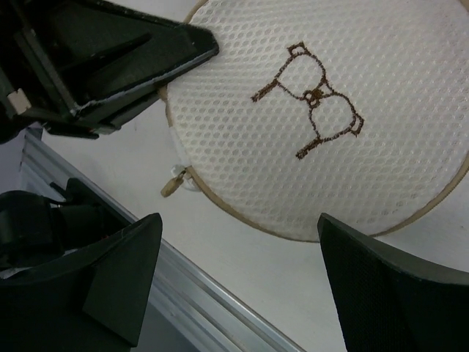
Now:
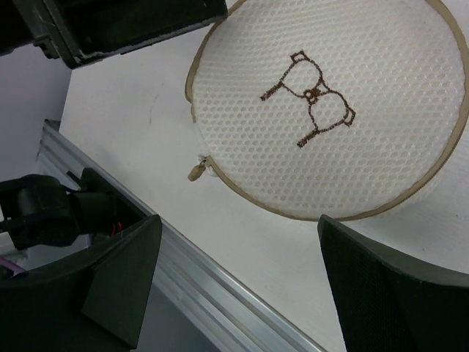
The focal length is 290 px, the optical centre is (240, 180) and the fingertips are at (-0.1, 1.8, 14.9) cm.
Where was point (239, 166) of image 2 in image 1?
[227, 181]
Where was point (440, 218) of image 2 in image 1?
[444, 229]
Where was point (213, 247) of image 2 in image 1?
[207, 261]
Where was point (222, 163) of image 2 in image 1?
[206, 176]
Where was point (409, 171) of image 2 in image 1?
[423, 189]
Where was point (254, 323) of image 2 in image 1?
[252, 340]
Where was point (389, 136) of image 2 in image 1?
[402, 149]
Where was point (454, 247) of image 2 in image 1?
[455, 256]
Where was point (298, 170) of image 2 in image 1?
[297, 186]
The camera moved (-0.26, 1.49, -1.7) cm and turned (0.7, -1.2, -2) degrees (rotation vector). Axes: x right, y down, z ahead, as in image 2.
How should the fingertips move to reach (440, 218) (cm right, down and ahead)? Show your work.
Match in image 1: (444, 229)
Lens distortion: small
Corrected for the turn = (444, 229) rotated by (-0.7, 1.2, 2) degrees = (452, 241)
Shift in y = 241 − 218 = 23 px
Pixels from centre = 241 − 180 = 61 px
Depth = (focal length × move down − pixels from centre × move ahead) ÷ shift = (290 × 1.49 − 61 × (-1.7)) ÷ 23 = (432.1 − (-103.7)) ÷ 23 = 535.8 ÷ 23 = 23.3 cm
Right of the camera ≈ 16.4 cm
Down from the camera ≈ 3.1 cm
Offset = (right, down, depth) − fingertips = (16.4, 3.1, 23.3) − (-0.1, 1.8, 14.9) = (16.5, 1.3, 8.4) cm
Is that point where the fingertips would close? no
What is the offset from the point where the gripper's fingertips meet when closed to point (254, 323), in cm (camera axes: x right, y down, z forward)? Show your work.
Match in image 1: (252, 340)
Lens distortion: small
Corrected for the turn = (252, 340) rotated by (-0.7, 1.2, 2) degrees = (252, 345)
Shift in y = 345 − 323 = 22 px
Pixels from centre = 345 − 180 = 165 px
Depth = (focal length × move down − pixels from centre × move ahead) ÷ shift = (290 × 1.49 − 165 × (-1.7)) ÷ 22 = (432.1 − (-280.5)) ÷ 22 = 712.6 ÷ 22 = 32.4 cm
Right of the camera ≈ 1.6 cm
Down from the camera ≈ 16.2 cm
Offset = (right, down, depth) − fingertips = (1.6, 16.2, 32.4) − (-0.1, 1.8, 14.9) = (1.7, 14.4, 17.5) cm
Is that point where the fingertips would close? no
